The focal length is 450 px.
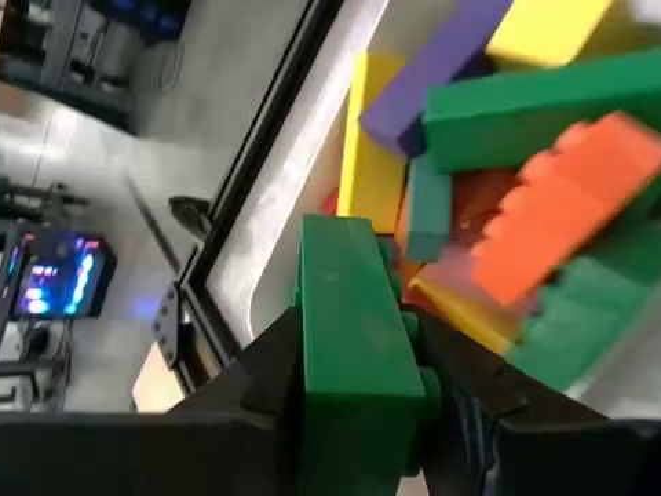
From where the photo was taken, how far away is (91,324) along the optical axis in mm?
2927

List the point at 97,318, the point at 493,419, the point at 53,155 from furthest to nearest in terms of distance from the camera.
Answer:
the point at 53,155 → the point at 97,318 → the point at 493,419

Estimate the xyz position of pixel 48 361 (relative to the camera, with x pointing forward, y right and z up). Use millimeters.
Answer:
(3150, -2100, -847)

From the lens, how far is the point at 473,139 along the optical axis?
15.3 cm

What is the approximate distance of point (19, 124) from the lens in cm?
385.6

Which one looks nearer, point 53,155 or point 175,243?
point 175,243

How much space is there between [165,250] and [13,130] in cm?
275.3

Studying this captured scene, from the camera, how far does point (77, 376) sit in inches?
118.38

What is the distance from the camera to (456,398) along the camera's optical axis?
7.1cm

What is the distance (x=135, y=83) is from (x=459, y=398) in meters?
3.234

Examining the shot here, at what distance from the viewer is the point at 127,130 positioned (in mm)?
2731

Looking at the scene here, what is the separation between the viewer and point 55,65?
2381mm

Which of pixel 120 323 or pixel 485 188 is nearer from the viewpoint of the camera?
pixel 485 188

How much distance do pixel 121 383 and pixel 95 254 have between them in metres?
0.826

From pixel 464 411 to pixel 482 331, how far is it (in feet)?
0.417

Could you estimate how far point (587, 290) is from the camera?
13.5cm

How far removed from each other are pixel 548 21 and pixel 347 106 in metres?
0.087

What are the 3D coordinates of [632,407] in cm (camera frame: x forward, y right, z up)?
(18.9, 12.3, -6.5)

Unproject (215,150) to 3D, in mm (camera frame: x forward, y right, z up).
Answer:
(2049, -538, 453)

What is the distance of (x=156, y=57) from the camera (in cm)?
263.3

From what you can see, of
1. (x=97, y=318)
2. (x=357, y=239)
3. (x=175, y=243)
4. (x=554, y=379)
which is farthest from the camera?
(x=97, y=318)

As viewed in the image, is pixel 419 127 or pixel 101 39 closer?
pixel 419 127

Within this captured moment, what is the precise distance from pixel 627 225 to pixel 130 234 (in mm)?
2813
